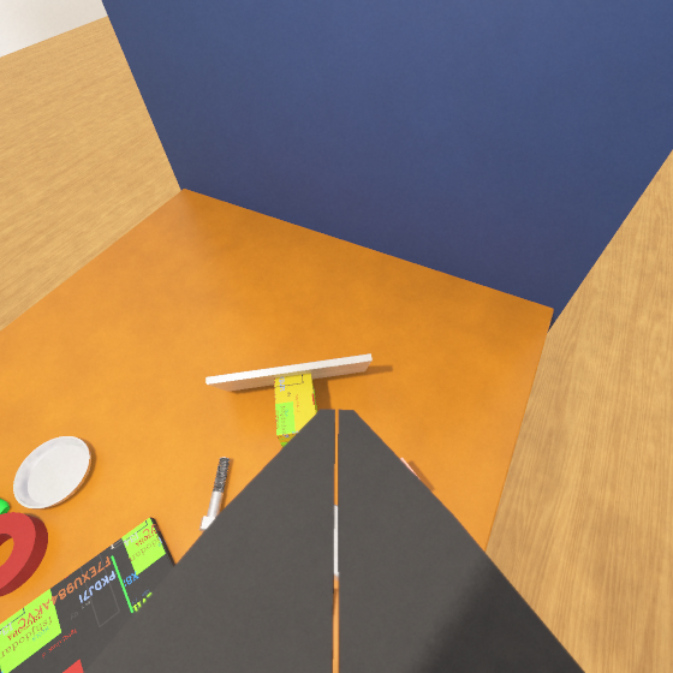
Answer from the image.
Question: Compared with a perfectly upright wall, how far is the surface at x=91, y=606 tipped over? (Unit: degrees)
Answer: Roughly 90°.

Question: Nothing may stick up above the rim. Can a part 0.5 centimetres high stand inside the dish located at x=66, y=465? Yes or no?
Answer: Yes.

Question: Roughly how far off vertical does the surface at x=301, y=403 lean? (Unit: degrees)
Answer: Roughly 90°.

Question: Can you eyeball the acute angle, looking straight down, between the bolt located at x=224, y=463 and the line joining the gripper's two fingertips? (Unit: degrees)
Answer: Roughly 88°.

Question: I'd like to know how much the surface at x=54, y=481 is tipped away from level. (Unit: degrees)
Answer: Roughly 0°.

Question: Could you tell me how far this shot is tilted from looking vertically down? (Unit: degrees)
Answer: Roughly 36°.

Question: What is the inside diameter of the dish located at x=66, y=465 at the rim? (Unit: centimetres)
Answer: Roughly 7.2 centimetres.

